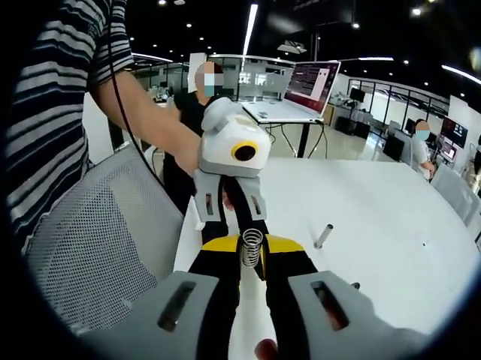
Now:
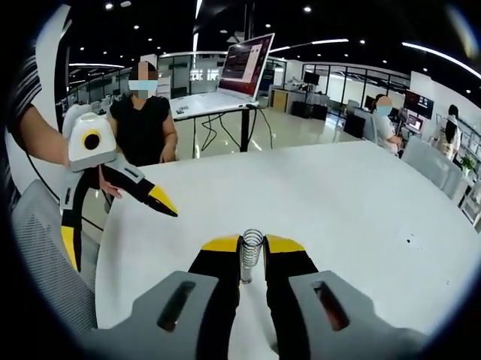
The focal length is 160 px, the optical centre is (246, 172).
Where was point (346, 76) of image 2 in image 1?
[390, 96]
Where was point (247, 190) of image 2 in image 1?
[314, 187]
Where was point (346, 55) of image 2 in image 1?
[390, 73]
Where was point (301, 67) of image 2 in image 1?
[347, 82]
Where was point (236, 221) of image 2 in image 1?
[309, 208]
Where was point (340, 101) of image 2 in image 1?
[383, 121]
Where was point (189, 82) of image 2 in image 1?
[238, 84]
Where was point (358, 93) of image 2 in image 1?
[400, 114]
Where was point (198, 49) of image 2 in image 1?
[247, 54]
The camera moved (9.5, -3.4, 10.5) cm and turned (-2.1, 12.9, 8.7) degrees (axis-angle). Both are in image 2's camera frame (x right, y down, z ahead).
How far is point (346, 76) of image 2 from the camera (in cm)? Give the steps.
Same point in image 1: (390, 96)
Lens distortion: too large to triangulate
Estimated depth ≈ 374.1 cm
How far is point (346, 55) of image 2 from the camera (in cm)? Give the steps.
Same point in image 1: (390, 73)
Lens distortion: too large to triangulate
Estimated depth ≈ 333.1 cm
